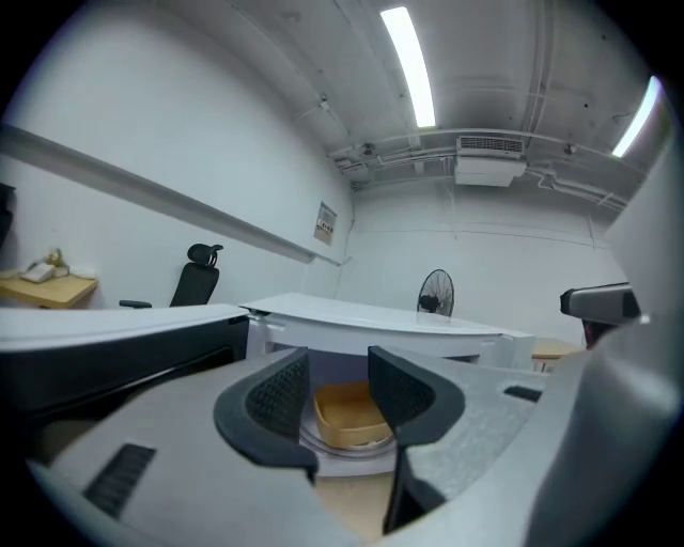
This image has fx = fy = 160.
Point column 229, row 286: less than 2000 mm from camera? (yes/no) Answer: Yes.
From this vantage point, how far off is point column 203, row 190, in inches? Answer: 37.7
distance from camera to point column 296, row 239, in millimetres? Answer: 1906
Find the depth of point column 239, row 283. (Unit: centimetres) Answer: 145.3
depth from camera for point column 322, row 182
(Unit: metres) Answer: 2.180
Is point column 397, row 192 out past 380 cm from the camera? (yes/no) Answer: No.
